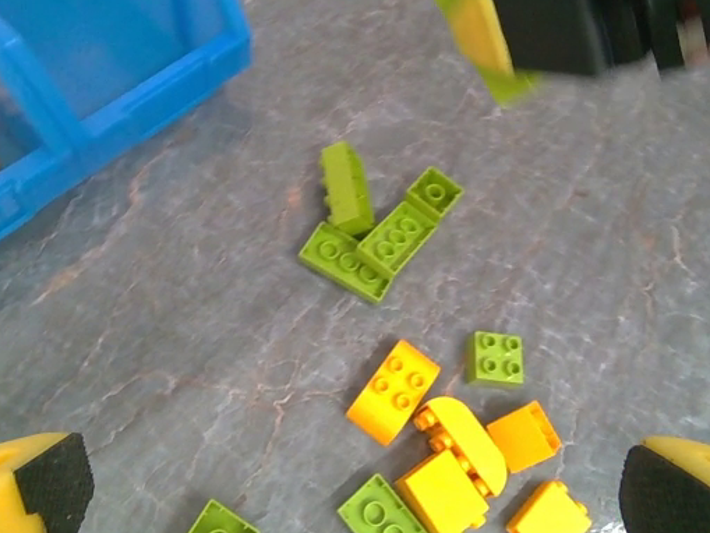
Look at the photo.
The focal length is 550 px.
> Does point (646, 46) fall at a range of less than 40 cm from the camera?
yes
> I want to know how far the loose bricks at (447, 458) is from the camera. I need it in centimetres. Digits only.
31.3
> Tell me the distance from the viewpoint to point (557, 115). I need it in centimetres. Digits only.
48.9
> Tell me which of point (230, 182) and point (364, 434) sits nearer to the lens.
point (364, 434)
> So how far away from us is point (611, 500) in this picture in centimetres? Digits only.
34.9
> Camera distance of point (532, 226) in centimetres? Digits only.
43.1
> need distance point (532, 226) to the loose bricks at (447, 458)
I need it in centimetres. Digits only.
20.3
> Say whether point (532, 214) is located less than 80 cm from the camera that shot this.
yes
